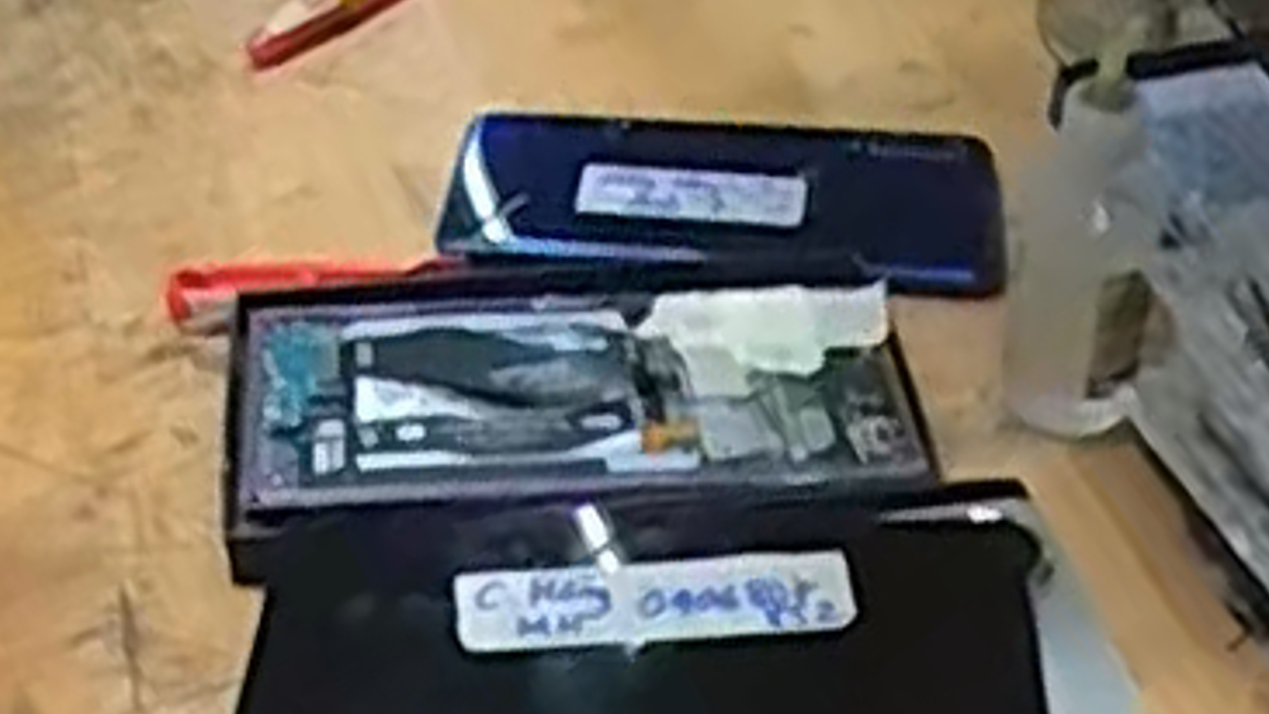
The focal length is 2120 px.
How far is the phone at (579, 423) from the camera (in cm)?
52.9
